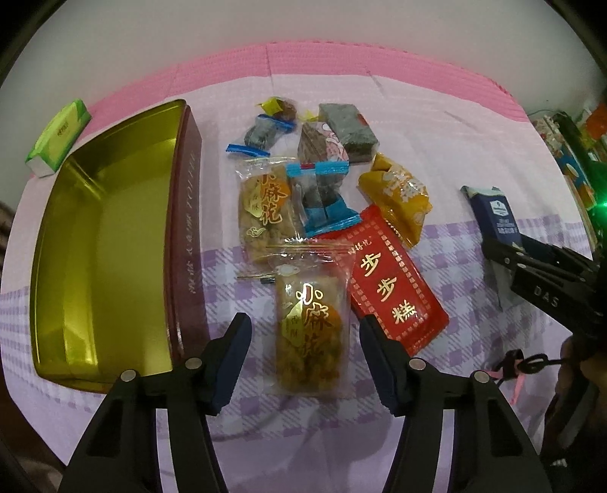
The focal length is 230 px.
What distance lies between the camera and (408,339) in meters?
0.14

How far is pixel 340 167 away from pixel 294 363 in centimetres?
13.0

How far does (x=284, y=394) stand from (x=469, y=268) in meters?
0.17

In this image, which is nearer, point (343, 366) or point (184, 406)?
point (184, 406)

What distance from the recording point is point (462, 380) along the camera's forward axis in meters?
0.06

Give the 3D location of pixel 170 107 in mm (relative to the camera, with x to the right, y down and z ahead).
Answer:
(-126, -141, 159)

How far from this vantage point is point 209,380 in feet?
0.21

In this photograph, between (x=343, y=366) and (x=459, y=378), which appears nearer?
(x=459, y=378)

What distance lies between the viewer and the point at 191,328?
0.12 m

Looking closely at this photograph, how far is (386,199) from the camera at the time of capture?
0.16 meters

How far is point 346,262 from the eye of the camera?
0.484 feet

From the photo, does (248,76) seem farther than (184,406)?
Yes

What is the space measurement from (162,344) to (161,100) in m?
0.32

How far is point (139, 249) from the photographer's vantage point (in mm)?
159

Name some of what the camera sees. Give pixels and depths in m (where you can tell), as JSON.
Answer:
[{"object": "red packet", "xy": [391, 288], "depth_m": 0.146}, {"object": "gold tin", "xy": [110, 235], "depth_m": 0.162}, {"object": "clear twist-snack packet", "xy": [309, 326]}]

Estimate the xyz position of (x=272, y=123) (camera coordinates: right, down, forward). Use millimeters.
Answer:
(-29, -120, 184)

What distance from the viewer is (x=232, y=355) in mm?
81
